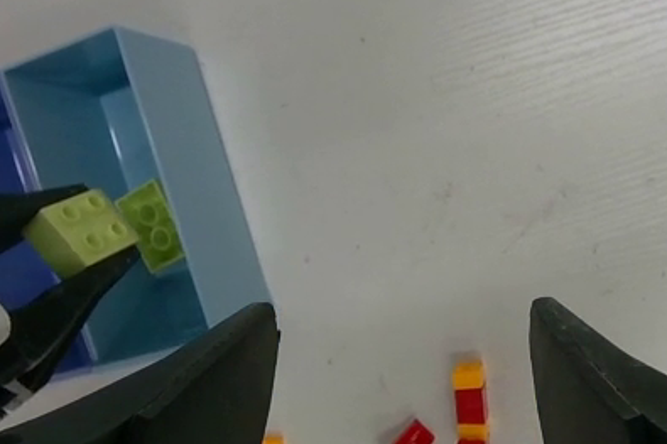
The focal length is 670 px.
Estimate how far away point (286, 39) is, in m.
0.382
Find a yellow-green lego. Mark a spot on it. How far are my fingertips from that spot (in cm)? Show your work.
Where the fingertips would meet: at (401, 315), depth: about 14.9 cm
Yellow-green lego: at (75, 232), depth: about 29.3 cm
Forward = object depth - fingertip depth = 29.3 - 14.9 = 14.4 cm
Right of the fingertips: about -14.9 cm
Down from the fingertips: about -1.8 cm
Distance = sqrt(forward^2 + right^2 + down^2) = sqrt(14.4^2 + (-14.9)^2 + (-1.8)^2) = 20.8 cm
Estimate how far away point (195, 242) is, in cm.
34.0
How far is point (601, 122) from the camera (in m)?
0.352
